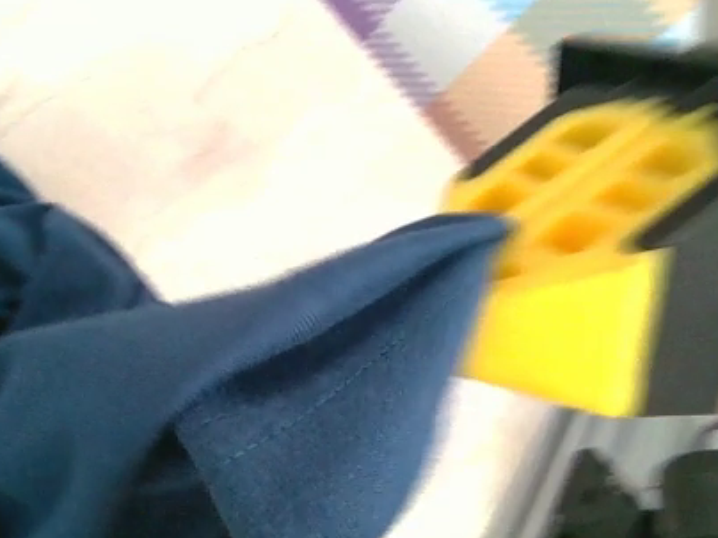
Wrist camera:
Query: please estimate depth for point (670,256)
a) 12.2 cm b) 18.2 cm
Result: a)
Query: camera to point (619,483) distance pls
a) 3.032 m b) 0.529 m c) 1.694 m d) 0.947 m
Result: b)
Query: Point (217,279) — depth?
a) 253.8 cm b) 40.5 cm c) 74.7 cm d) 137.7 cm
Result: b)
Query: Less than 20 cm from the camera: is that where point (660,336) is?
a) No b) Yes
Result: b)
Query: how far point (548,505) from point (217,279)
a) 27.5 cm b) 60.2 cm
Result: a)
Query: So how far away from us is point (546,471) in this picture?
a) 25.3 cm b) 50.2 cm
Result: b)
